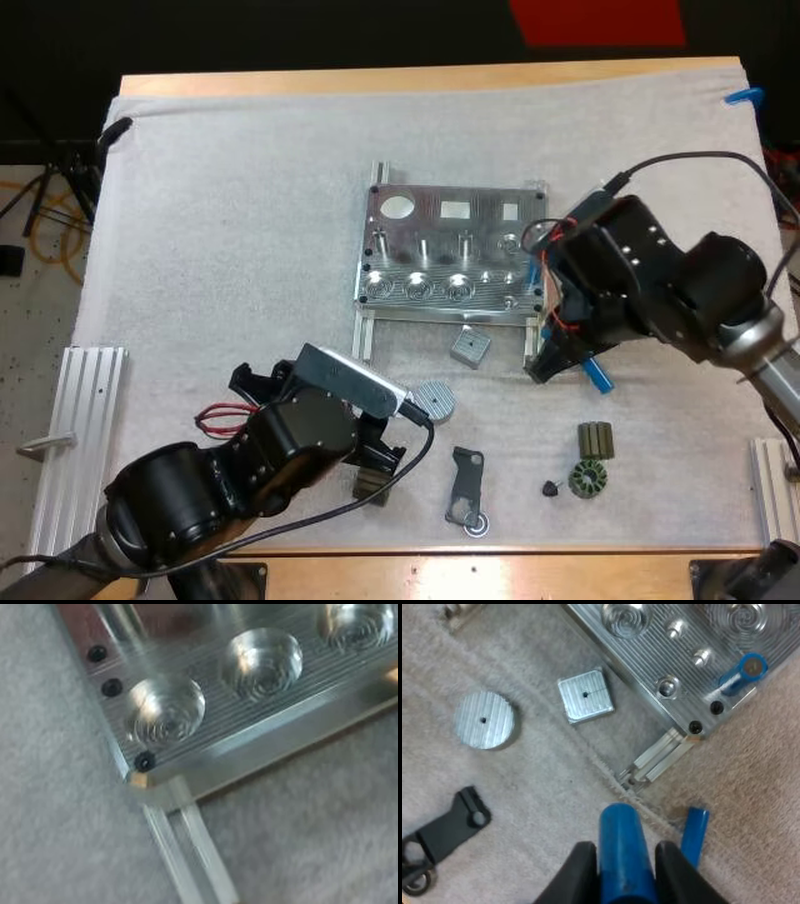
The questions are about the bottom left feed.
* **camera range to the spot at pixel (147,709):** 38.3 cm.
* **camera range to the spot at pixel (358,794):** 40.0 cm.
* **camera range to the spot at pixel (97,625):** 40.9 cm.
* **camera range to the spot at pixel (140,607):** 41.0 cm.
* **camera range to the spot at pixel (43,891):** 41.5 cm.
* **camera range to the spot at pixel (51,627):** 49.1 cm.
